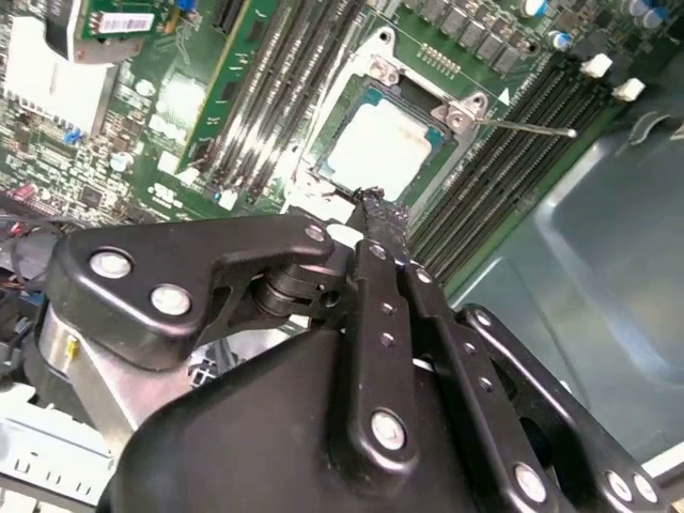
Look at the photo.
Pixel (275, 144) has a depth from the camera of 225 millimetres.
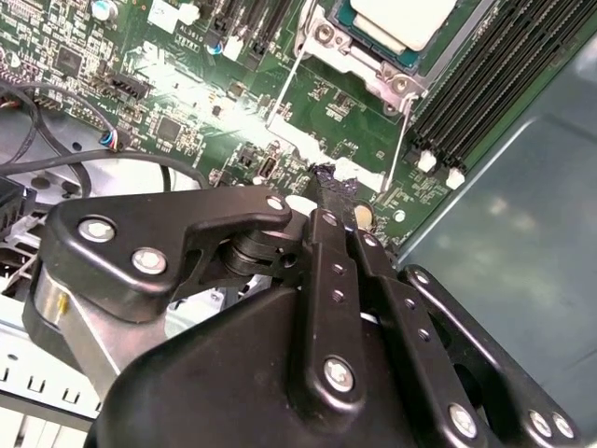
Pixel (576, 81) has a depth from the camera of 178 millimetres.
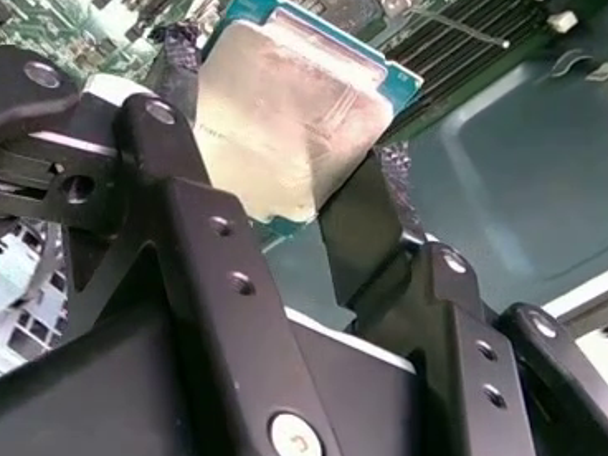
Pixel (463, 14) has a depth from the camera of 309 millimetres.
